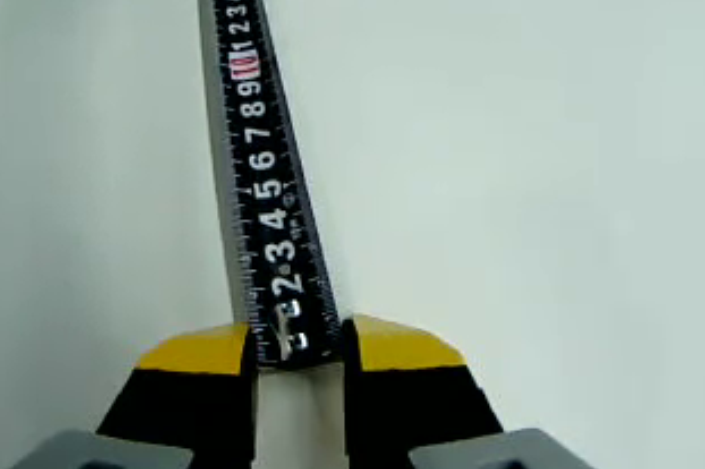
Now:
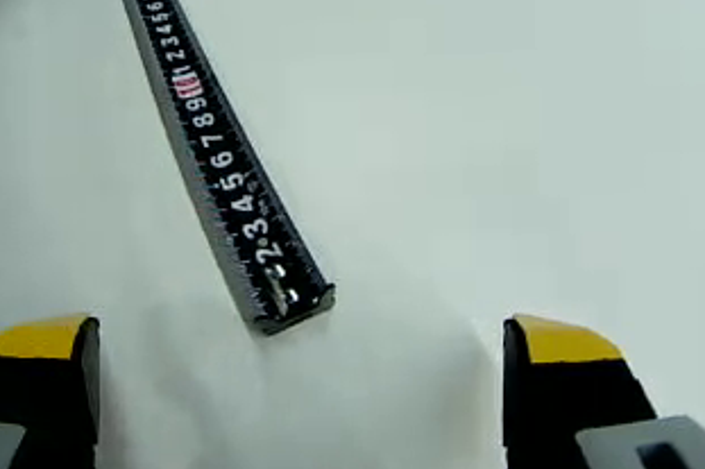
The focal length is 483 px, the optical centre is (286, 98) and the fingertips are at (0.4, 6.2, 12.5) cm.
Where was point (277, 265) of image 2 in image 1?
[293, 302]
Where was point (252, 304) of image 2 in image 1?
[252, 339]
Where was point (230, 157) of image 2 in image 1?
[271, 159]
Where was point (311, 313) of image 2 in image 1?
[318, 364]
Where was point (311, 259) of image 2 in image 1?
[332, 303]
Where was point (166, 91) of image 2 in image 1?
[218, 67]
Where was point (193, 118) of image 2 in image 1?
[242, 105]
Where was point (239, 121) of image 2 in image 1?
[291, 118]
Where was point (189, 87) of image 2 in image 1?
[245, 67]
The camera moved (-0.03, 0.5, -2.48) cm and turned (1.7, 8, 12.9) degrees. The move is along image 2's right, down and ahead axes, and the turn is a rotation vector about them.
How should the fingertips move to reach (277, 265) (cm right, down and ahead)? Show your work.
Match in image 1: (293, 302)
Lens distortion: small
Without the rotation = (293, 302) rotated by (-1.7, -8, -12.9) degrees = (273, 320)
Disparity in y = 320 − 265 = 55 px
Pixels from centre = 320 − 98 = 222 px
Depth = (focal length × move down − pixels from centre × move ahead) / disparity = (483 × 0.5 − 222 × (-2.48)) / 55 = (241.5 − (-550.56)) / 55 = 792.06 / 55 = 14.4 cm
Right of the camera ≈ -0.3 cm
Down from the camera ≈ 5.2 cm
From the fingertips = (right, down, depth) − fingertips = (-0.3, 5.2, 14.4) − (0.4, 6.2, 12.5) = (-0.7, -1.0, 1.9) cm
Would closing now pinch that exact spot? no
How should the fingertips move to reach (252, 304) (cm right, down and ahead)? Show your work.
Match in image 1: (252, 339)
Lens distortion: large, but it has little effect on this depth
Without the rotation = (252, 339) rotated by (-1.7, -8, -12.9) degrees = (241, 369)
Disparity in y = 369 − 304 = 65 px
Pixels from centre = 369 − 98 = 271 px
Depth = (focal length × move down − pixels from centre × move ahead) / disparity = (483 × 0.5 − 271 × (-2.48)) / 65 = (241.5 − (-672.08)) / 65 = 913.58 / 65 = 14.1 cm
Right of the camera ≈ -1.0 cm
Down from the camera ≈ 6.4 cm
From the fingertips = (right, down, depth) − fingertips = (-1.0, 6.4, 14.1) − (0.4, 6.2, 12.5) = (-1.4, 0.2, 1.6) cm
Would closing now pinch that exact spot? no
